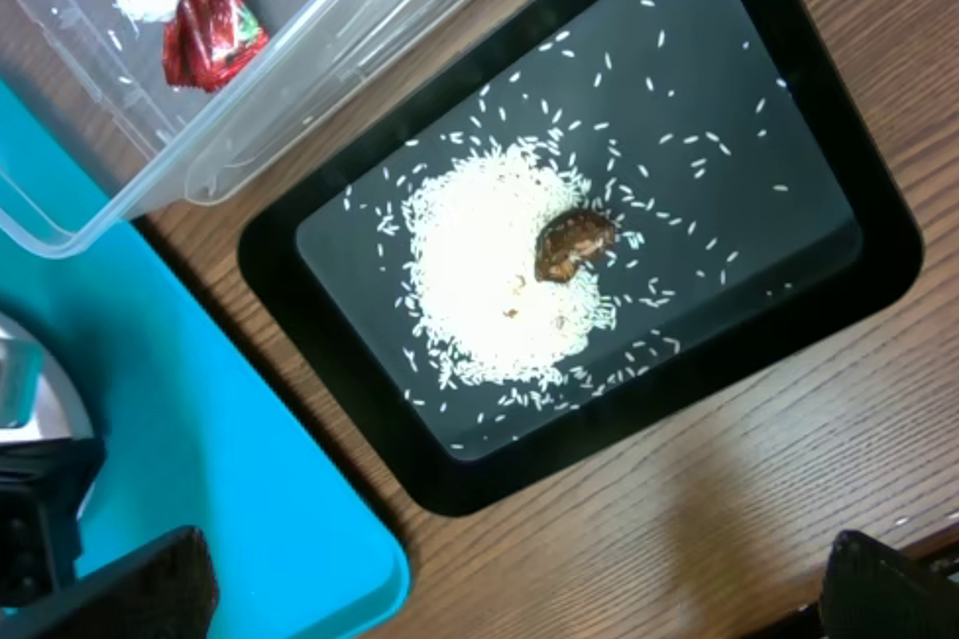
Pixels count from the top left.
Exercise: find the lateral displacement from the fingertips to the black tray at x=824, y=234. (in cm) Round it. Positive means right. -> 14
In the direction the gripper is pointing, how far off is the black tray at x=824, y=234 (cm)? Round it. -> 22
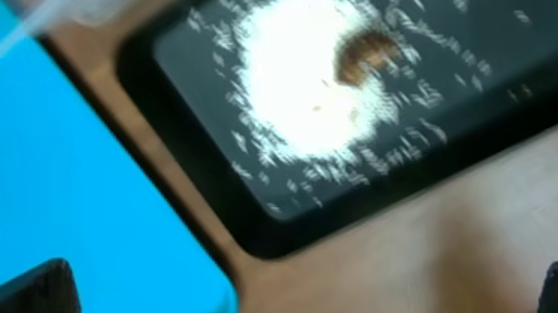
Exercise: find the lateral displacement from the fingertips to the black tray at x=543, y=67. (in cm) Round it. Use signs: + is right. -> 15
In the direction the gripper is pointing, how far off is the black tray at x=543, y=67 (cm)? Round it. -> 22
